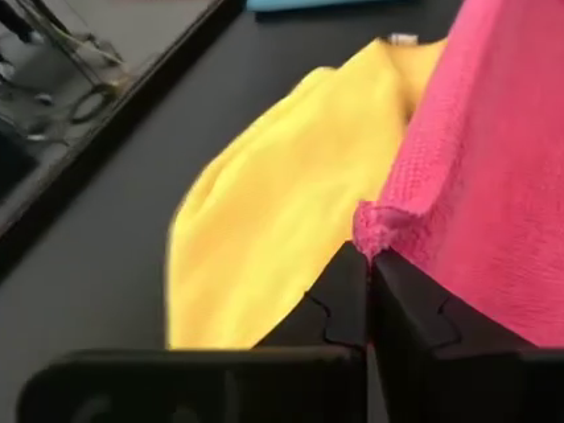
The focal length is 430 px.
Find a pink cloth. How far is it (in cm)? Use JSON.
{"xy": [563, 202], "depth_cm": 21.1}
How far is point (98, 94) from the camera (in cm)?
269.3
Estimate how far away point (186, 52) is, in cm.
50.1
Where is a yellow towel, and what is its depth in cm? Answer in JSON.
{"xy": [260, 229], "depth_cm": 29.2}
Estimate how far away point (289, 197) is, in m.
0.30
